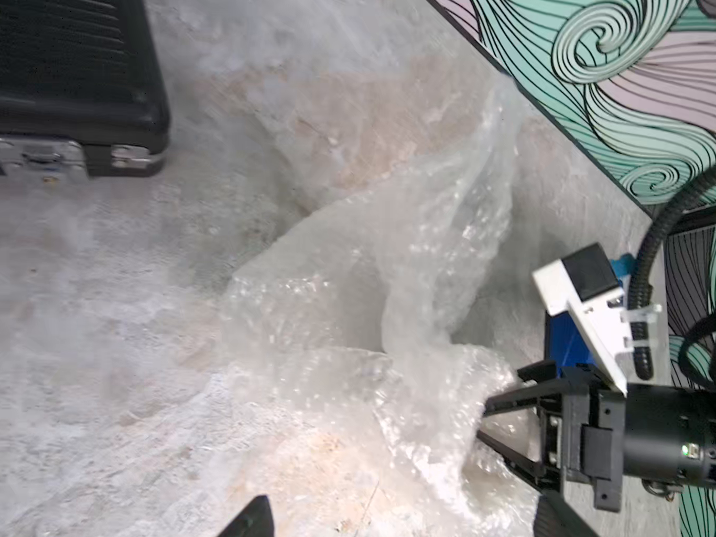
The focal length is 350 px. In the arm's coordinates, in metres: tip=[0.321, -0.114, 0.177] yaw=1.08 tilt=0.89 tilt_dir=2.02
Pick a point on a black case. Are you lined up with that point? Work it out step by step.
Black case: pixel (36, 88)
Where the gripper would land if it went straight down: (253, 434)
Offset right in the picture ≈ -0.109 m
Offset up in the picture ≈ 0.141 m
Picture right, in the arm's axes = (cos(yaw), sin(yaw)) = (cos(1.08), sin(1.08)) = (0.471, 0.882)
Picture up, in the arm's axes = (-sin(yaw), cos(yaw)) = (-0.882, 0.471)
Move = offset right × picture right + offset up × picture up = -0.109 × (0.471, 0.882) + 0.141 × (-0.882, 0.471) = (-0.176, -0.030) m
New position = tip + move = (0.321, -0.114) + (-0.176, -0.030) = (0.145, -0.144) m
Distance to move = √((-0.176)² + (-0.030)²) = 0.179 m
Lined up (within 0.02 m)? 0.179 ≥ 0.02, so no
